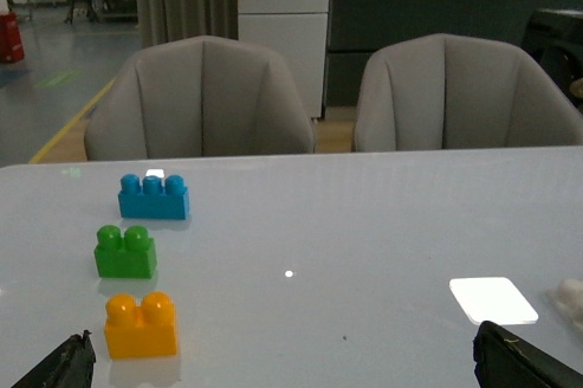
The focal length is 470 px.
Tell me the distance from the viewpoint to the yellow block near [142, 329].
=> 42.5 centimetres
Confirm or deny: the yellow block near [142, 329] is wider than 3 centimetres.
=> Yes
